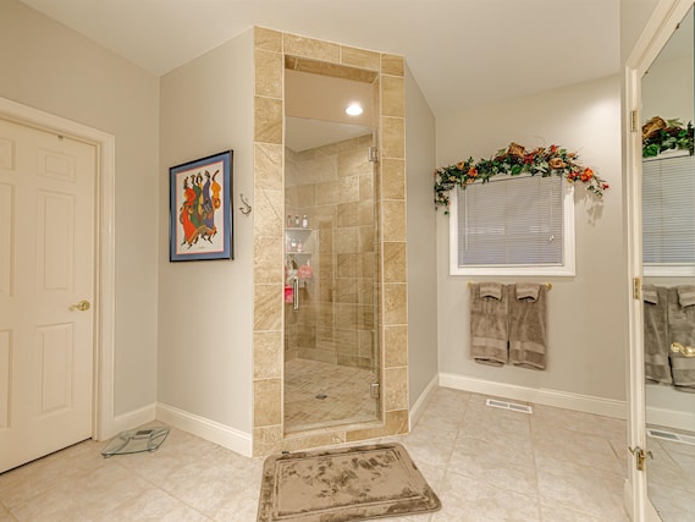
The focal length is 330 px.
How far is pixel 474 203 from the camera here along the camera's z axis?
10.5 ft

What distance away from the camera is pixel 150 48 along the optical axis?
2.30 meters

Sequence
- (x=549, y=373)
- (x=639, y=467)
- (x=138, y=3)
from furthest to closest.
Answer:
(x=549, y=373), (x=138, y=3), (x=639, y=467)

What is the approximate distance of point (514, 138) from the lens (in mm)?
3065

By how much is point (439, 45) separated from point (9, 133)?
2823 millimetres

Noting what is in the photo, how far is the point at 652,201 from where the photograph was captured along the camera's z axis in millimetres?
1366

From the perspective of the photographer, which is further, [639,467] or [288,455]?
[288,455]

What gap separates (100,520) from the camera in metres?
1.53

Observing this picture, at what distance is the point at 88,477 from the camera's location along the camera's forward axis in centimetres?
184

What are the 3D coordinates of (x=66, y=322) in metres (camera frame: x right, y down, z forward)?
(-1.89, 0.41, 2.15)

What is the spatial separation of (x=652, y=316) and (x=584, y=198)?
176 cm

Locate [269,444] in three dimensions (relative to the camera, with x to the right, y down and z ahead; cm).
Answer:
(-51, 118, 209)

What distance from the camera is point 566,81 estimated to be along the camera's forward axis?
2.82m

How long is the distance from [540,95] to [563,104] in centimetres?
21

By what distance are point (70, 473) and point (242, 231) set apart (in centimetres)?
173

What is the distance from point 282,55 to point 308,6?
328 millimetres

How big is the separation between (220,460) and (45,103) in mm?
2493

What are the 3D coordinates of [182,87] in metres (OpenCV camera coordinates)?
(-1.28, -1.34, 2.50)

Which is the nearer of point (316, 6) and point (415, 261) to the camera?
point (316, 6)

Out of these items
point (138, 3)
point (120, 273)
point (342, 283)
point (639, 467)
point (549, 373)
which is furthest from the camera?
point (342, 283)

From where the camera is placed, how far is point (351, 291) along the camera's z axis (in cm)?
364

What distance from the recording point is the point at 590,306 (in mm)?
2783

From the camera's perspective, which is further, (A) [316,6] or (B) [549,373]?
(B) [549,373]
